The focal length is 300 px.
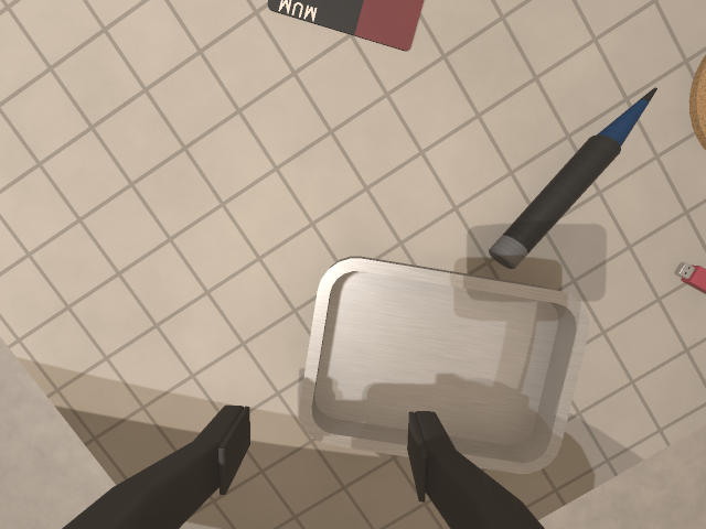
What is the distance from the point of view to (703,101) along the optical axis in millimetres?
176

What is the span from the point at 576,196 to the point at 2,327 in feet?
1.169

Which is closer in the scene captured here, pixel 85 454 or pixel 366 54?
pixel 366 54

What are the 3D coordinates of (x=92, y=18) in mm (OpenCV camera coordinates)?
(-151, -142, 175)

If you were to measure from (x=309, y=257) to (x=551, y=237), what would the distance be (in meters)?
0.151

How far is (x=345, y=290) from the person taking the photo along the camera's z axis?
0.615 feet

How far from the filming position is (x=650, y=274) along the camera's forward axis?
0.624ft

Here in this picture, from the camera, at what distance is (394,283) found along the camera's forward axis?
0.614 ft

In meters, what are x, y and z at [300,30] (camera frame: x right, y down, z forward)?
(-0.030, -0.136, 0.176)

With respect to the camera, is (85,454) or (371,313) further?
(85,454)

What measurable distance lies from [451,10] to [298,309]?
0.199 meters

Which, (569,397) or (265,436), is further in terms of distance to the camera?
(265,436)

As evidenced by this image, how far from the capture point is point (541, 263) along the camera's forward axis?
189mm

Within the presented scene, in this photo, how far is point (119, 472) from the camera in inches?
7.94

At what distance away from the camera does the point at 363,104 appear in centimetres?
18.0

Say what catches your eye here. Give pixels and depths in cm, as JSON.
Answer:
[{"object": "tray", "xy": [441, 362], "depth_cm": 19.2}, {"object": "marker", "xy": [566, 187], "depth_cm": 16.8}]

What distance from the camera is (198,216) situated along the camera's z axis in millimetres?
186

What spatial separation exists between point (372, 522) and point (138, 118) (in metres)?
0.299
